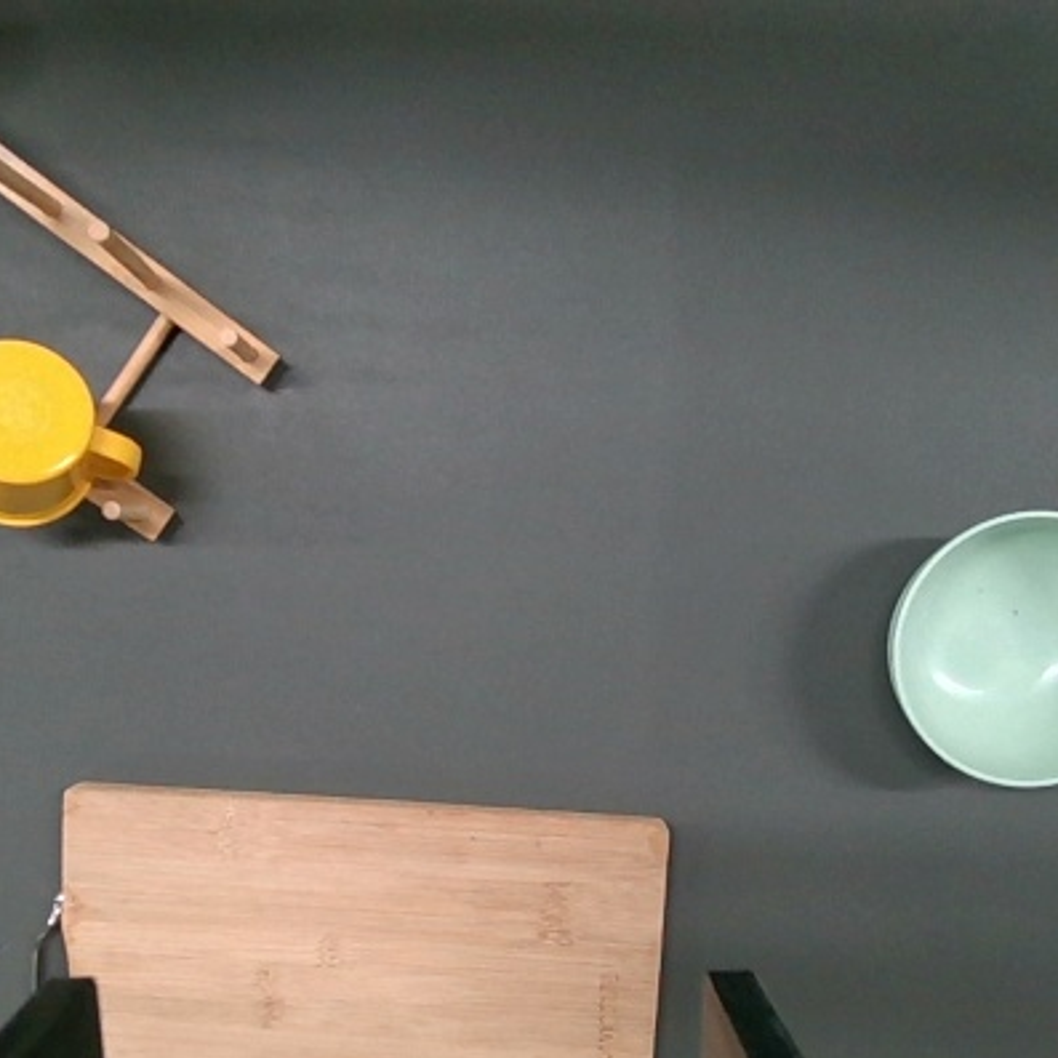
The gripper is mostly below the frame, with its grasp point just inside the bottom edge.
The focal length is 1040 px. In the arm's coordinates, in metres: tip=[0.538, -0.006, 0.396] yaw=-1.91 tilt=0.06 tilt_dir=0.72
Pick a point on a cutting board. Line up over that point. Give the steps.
Cutting board: pixel (377, 1011)
Where the gripper would land: (491, 721)
Offset right in the image ~ -0.066 m
Offset up in the image ~ -0.158 m
Image right, in the arm's axes = (cos(yaw), sin(yaw)) = (cos(-1.91), sin(-1.91)) = (-0.333, -0.943)
Image up, in the arm's axes = (-sin(yaw), cos(yaw)) = (0.943, -0.333)
Move = offset right * image right + offset up * image up = -0.066 * (-0.333, -0.943) + (-0.158) * (0.943, -0.333) = (-0.127, 0.115) m
Target = tip + move = (0.538, -0.006) + (-0.127, 0.115) = (0.411, 0.109) m
Length of the move = sqrt((-0.127)**2 + 0.115**2) = 0.171 m
Lined up to begin with (within 0.02 m)? 0.171 >= 0.02, so no
